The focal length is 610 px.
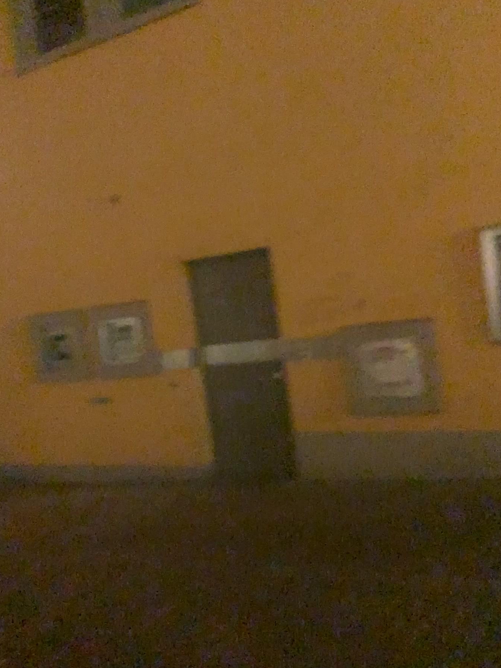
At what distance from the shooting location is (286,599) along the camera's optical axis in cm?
318

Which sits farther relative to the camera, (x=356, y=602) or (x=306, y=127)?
(x=306, y=127)

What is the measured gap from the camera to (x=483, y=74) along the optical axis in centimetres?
419

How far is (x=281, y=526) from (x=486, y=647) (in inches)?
72.3

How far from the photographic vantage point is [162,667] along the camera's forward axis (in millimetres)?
2709

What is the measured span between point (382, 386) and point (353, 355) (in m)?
0.32

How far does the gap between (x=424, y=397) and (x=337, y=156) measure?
1969 mm

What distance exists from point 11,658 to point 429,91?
4.36 m

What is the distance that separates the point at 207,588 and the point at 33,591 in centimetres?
115

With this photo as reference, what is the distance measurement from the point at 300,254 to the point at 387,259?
2.35ft

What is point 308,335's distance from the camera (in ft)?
16.4

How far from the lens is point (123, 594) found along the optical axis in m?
3.52

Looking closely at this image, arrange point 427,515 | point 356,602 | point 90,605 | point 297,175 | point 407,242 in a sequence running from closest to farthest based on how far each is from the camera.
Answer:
point 356,602, point 90,605, point 427,515, point 407,242, point 297,175

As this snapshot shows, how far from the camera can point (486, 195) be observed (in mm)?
4286

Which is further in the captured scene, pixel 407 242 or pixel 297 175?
pixel 297 175

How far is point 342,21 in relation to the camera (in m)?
4.59

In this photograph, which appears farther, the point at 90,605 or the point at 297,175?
the point at 297,175

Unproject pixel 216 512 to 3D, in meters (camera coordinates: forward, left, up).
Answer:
(4.73, 0.27, -1.39)

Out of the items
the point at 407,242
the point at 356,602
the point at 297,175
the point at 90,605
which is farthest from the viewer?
the point at 297,175

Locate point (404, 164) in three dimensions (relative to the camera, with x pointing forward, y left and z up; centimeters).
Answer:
(450, -114, 125)

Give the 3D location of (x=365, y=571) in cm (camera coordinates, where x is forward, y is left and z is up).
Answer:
(336, -63, -131)

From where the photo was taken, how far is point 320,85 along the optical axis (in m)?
4.72

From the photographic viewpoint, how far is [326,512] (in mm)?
4350
